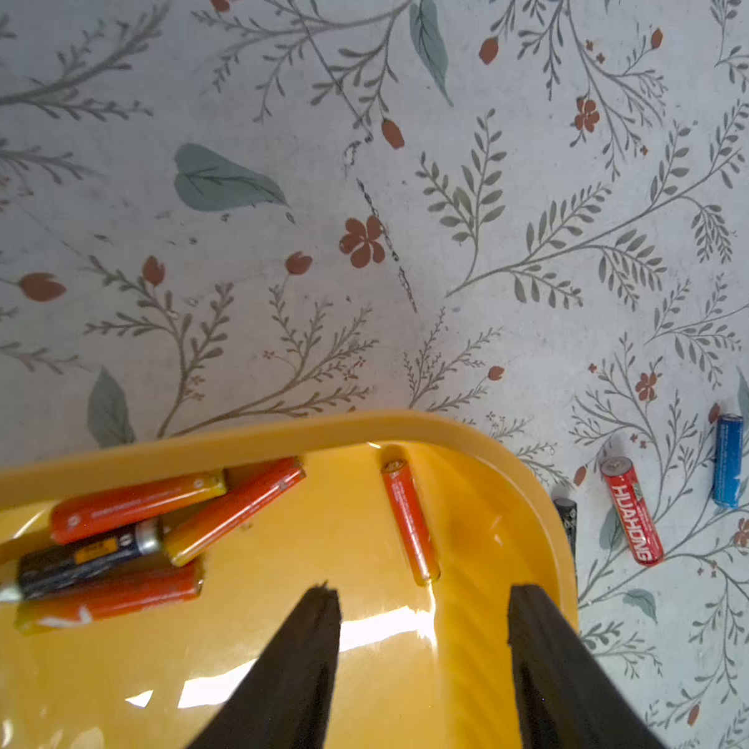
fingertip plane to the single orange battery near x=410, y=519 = 2.0 inches.
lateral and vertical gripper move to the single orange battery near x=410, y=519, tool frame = 0.4 inches to the left and 1.0 inches down.
